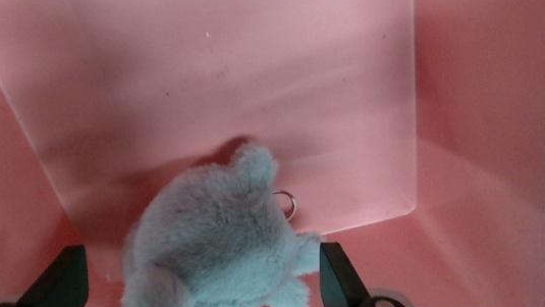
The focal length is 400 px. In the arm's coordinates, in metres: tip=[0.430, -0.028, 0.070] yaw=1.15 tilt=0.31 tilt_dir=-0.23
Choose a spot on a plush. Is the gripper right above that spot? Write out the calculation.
Plush: pixel (214, 253)
Going straight down, the gripper lands at: (203, 233)
Offset right in the image ~ 0.005 m
Offset up in the image ~ -0.008 m
Image right, in the arm's axes = (cos(yaw), sin(yaw)) = (cos(1.15), sin(1.15)) = (0.408, 0.913)
Image up, in the arm's axes = (-sin(yaw), cos(yaw)) = (-0.913, 0.408)
Move = offset right * image right + offset up * image up = 0.005 * (0.408, 0.913) + (-0.008) * (-0.913, 0.408) = (0.009, 0.001) m
Target = tip + move = (0.430, -0.028) + (0.009, 0.001) = (0.439, -0.027) m
Distance to move = sqrt(0.009**2 + 0.001**2) = 0.009 m
Lined up (within 0.02 m)? 0.009 < 0.02, so yes
